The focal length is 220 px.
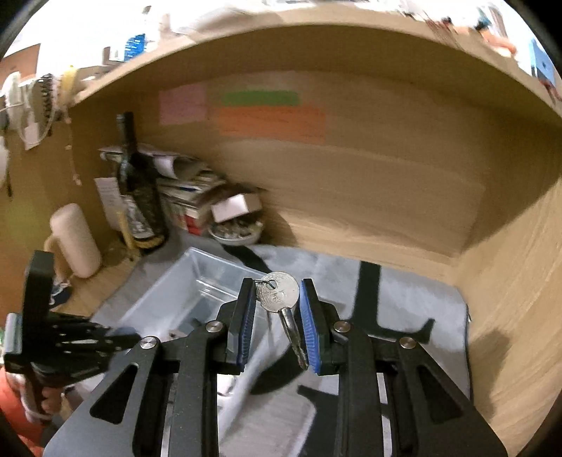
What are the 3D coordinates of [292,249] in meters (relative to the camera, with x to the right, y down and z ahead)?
(0.033, 0.030, 0.413)

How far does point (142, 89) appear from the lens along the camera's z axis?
1.003ft

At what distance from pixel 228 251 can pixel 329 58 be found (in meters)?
0.343

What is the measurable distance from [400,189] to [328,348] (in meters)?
0.346

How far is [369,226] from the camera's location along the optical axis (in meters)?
0.385

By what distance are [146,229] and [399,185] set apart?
17.68 inches

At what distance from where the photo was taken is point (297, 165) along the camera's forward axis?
0.380 m

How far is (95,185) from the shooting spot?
0.363m

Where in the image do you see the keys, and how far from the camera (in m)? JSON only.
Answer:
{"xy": [279, 298], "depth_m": 0.122}

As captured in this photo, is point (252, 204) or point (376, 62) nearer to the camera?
point (376, 62)

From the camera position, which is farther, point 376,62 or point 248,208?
point 248,208

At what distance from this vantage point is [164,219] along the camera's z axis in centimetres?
37.7

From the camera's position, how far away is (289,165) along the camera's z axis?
384mm

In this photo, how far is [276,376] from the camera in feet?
0.732

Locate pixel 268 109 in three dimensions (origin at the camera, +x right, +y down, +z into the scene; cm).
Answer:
(-1.0, -21.8, 34.0)

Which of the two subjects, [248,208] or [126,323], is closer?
[126,323]

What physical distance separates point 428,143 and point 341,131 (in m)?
0.150

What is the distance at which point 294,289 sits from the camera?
0.125 metres
